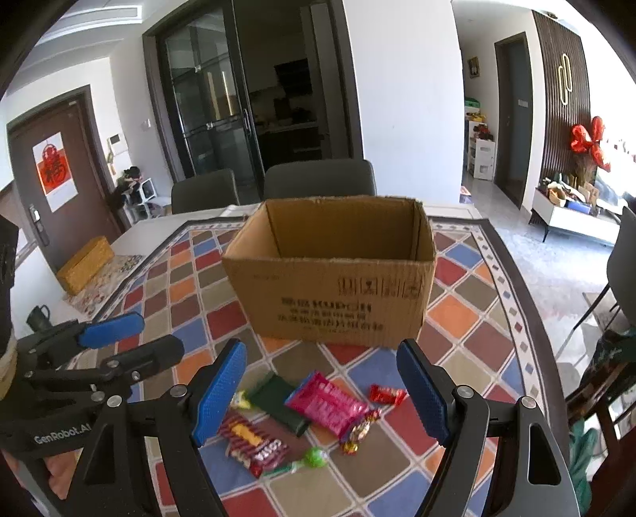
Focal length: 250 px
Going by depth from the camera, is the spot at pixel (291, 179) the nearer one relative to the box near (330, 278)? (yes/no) no
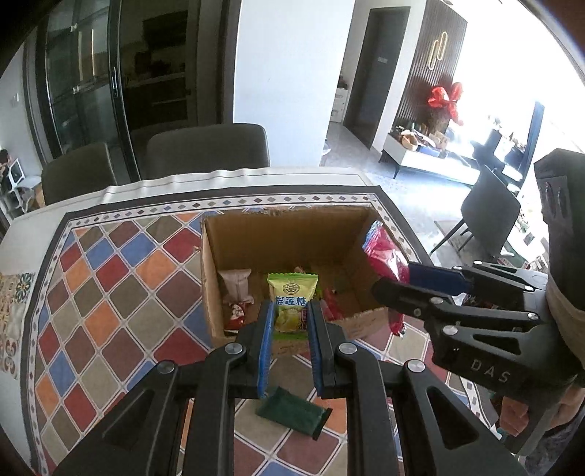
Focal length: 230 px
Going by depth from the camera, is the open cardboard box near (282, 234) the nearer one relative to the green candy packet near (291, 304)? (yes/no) no
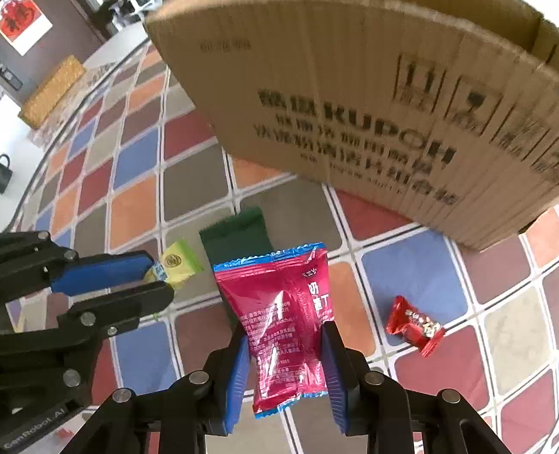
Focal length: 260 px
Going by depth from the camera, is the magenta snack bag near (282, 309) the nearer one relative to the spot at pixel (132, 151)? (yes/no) yes
